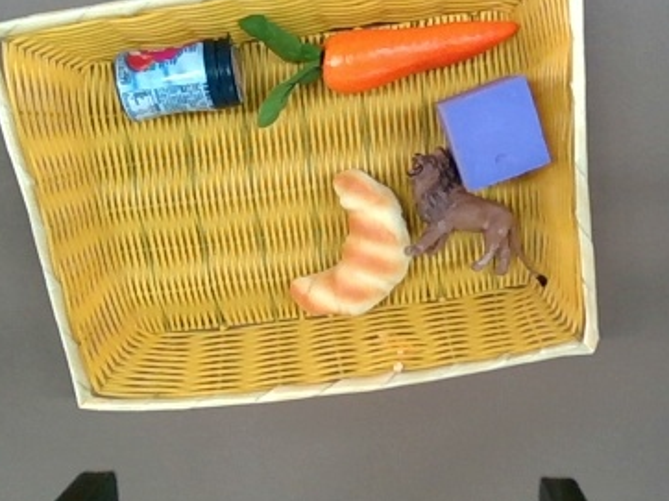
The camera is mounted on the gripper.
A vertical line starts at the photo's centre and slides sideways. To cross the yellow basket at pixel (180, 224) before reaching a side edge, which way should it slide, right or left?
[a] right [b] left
[b]
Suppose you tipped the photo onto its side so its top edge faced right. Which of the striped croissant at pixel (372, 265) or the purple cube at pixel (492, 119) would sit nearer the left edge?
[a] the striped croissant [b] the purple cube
[a]
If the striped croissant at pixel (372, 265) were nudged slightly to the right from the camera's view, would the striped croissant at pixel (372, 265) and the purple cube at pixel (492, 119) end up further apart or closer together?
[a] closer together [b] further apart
[a]
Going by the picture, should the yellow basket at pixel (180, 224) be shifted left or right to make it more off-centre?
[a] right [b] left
[b]
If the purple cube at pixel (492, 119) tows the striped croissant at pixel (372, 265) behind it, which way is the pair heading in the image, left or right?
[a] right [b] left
[a]
